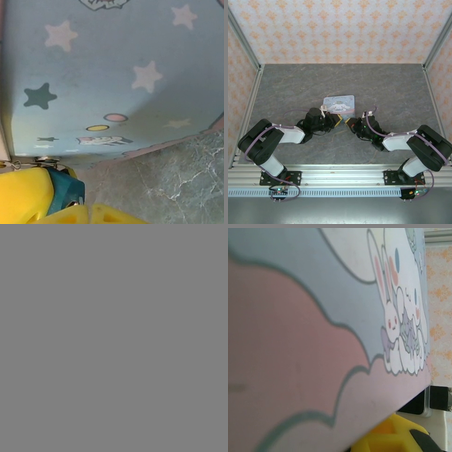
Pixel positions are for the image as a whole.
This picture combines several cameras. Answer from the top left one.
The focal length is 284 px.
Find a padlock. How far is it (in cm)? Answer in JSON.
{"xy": [69, 190], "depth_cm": 11.4}
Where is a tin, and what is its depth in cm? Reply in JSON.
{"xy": [110, 49], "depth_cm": 6.2}
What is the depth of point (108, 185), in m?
0.250
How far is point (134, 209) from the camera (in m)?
0.215
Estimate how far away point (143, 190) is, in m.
0.200
